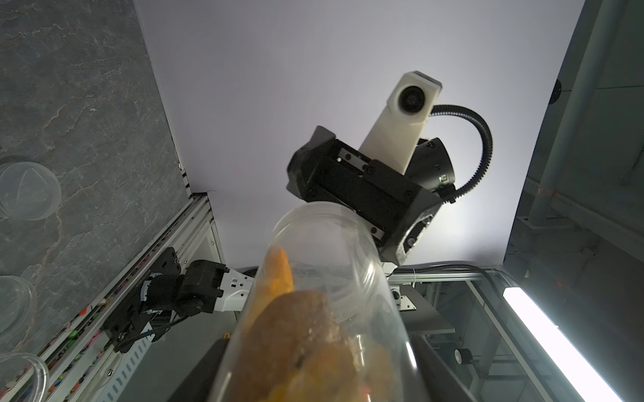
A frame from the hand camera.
Q1. Between the surface at (64,386) and the surface at (404,213), which is further from where the shot was taken?
A1. The surface at (64,386) is further.

Q2. The surface at (487,202) is how far from the camera?
A2. Around 0.743 meters.

Q3. what's the real distance the surface at (487,202) to the surface at (404,213)
A3. Best guess: 0.662 meters.

Q4. Depth reading at the surface at (73,342)?
A4. 0.339 meters.

Q5. Between the surface at (240,145) and the surface at (301,67), what's the distance?
A5. About 0.236 meters apart.

Q6. Need depth of the surface at (248,153) from the camera.
A6. Depth: 0.677 meters.

